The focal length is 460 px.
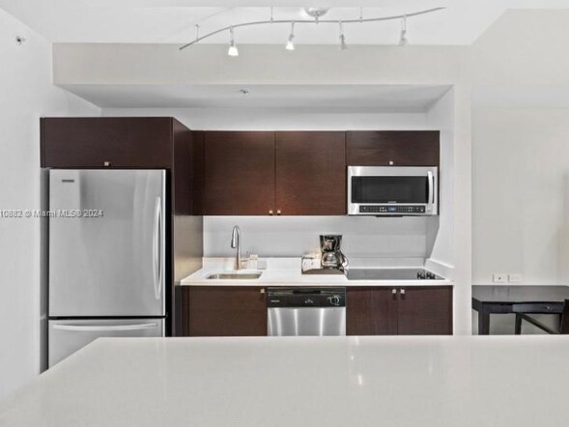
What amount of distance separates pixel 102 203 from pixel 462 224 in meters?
2.43

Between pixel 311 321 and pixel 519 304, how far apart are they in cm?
147

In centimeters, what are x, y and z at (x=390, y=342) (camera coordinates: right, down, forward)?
(32, 39, 140)

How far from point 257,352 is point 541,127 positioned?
3.69 metres

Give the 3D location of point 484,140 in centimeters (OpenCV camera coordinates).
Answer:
(173, -63, 396)

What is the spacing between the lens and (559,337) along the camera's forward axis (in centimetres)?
149

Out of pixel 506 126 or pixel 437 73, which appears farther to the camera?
pixel 506 126

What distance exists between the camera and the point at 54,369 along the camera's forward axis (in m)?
1.19

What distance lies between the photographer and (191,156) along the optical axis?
3539 mm

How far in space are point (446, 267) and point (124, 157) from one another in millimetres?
2383

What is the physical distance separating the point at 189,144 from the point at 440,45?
1938mm

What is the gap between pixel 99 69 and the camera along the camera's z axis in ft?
10.4

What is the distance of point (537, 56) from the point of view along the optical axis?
3.21 m

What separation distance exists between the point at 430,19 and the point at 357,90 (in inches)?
29.0

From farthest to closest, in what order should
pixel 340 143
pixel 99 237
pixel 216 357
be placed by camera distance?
pixel 340 143
pixel 99 237
pixel 216 357

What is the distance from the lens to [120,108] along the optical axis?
3.84m

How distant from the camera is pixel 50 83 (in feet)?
10.3

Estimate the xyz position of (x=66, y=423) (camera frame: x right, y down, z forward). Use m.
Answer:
(-0.41, 0.40, 0.87)

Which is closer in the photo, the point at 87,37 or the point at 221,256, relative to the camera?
the point at 87,37

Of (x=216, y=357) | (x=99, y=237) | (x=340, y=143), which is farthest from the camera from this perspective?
(x=340, y=143)

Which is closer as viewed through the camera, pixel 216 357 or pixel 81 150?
pixel 216 357

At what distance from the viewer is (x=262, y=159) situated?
3563 mm

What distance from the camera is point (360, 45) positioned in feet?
10.4
